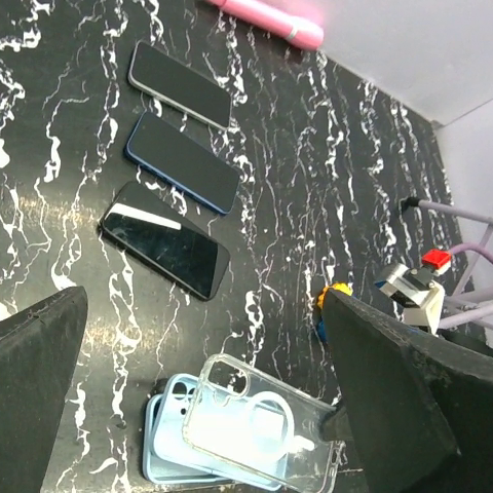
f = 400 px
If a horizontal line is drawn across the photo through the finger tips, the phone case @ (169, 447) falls below it.
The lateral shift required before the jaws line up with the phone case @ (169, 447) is 3.3 cm left.
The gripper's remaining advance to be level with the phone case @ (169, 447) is 1.1 cm.
